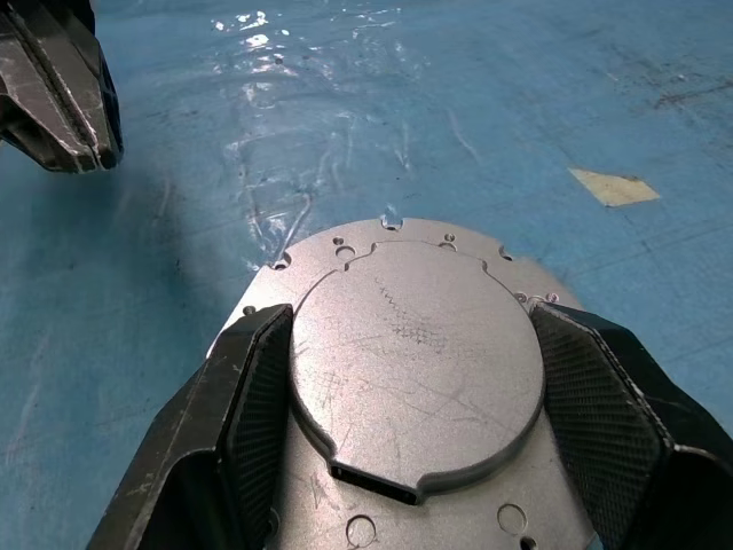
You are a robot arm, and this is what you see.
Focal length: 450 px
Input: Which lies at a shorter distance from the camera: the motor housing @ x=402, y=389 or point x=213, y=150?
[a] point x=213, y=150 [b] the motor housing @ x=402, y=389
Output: b
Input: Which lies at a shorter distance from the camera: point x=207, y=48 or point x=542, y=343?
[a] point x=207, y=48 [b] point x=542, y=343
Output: b
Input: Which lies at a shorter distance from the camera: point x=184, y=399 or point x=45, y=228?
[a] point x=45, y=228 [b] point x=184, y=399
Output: b
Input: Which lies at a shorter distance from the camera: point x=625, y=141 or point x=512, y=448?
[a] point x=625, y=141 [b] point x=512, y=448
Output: b
